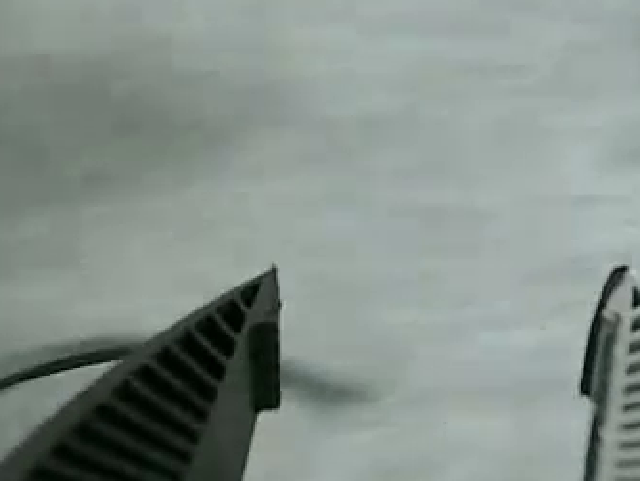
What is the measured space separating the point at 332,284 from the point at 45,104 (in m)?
0.093

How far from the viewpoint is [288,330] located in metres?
0.222

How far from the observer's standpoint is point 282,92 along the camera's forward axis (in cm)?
22.1

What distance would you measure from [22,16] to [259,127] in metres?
0.075

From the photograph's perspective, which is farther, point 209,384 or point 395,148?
point 395,148

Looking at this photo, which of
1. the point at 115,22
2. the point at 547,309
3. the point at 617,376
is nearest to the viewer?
the point at 617,376

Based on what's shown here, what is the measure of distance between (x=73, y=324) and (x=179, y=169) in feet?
0.163

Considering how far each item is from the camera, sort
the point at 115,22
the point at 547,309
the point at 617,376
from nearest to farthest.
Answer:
the point at 617,376 < the point at 547,309 < the point at 115,22

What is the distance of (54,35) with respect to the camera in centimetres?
23.4

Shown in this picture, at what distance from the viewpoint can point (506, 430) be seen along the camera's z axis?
0.212 m

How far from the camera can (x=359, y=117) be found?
0.217 meters

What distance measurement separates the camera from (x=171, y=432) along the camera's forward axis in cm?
10.1

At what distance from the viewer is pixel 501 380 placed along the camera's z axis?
0.212 meters

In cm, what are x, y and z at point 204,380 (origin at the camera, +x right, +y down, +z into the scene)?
(-1.4, 1.7, 10.9)

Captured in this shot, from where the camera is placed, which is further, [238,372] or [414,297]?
[414,297]

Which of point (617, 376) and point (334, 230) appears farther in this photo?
point (334, 230)

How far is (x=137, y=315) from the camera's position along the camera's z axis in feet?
0.750

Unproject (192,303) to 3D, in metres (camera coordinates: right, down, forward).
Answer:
(-0.033, 0.016, 0.226)

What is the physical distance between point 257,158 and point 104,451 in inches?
5.29

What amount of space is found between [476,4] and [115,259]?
0.114 meters

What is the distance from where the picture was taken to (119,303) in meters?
0.230

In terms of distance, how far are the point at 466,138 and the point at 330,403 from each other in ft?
0.243

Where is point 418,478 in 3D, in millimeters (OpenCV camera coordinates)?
(24, 58, 216)
